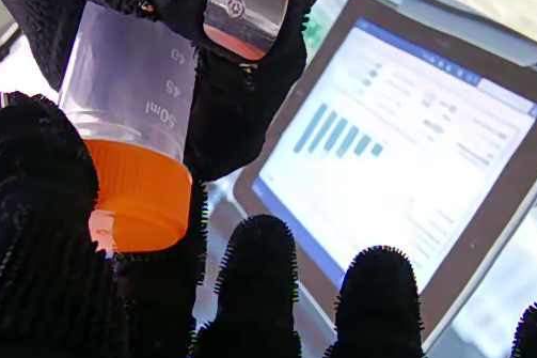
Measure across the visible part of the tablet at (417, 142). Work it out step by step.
Real span ~ 38.4 cm
Opposite edges: (316, 304), (478, 47)
Span in pixels = sqrt((478 - 316)**2 + (304 - 47)**2) = 304 px
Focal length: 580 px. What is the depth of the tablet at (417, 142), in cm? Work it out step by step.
Depth = focal length * real span / span in pixels = 580 * 38.4 / 304 = 73.3 cm
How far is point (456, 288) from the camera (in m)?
0.62
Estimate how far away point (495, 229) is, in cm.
62.5
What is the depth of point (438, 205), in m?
0.68
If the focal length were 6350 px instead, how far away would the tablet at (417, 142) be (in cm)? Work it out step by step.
Depth = focal length * real span / span in pixels = 6350 * 38.4 / 304 = 802.1 cm
